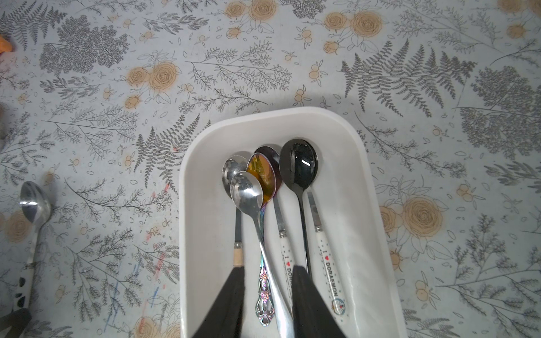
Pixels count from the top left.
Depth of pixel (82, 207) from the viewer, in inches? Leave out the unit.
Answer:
9.6
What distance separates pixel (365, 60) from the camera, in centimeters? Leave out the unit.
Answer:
24.3
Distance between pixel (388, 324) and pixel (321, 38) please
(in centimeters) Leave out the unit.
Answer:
29.8
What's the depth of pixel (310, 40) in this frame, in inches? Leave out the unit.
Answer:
10.1
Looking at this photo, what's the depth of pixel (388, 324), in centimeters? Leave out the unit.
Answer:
14.3
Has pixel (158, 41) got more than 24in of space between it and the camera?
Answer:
no
